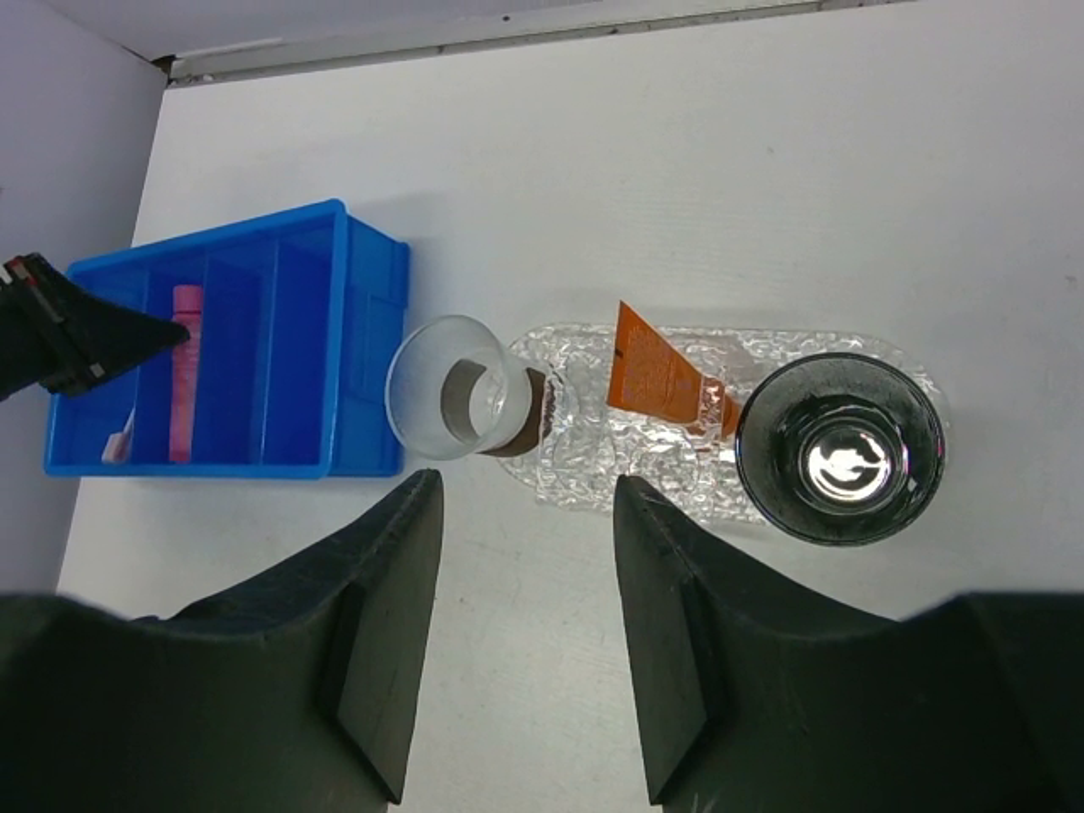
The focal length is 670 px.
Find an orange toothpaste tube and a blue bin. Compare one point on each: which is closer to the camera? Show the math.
Orange toothpaste tube: at (656, 381), depth ≈ 30.7 cm
Blue bin: at (307, 287), depth ≈ 54.7 cm
Comparison: 30.7 < 54.7
Answer: orange toothpaste tube
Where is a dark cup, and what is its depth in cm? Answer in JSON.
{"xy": [840, 436], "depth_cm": 34.5}
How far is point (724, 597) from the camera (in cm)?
7.8
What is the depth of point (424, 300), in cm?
53.0
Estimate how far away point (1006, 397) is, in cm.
34.7
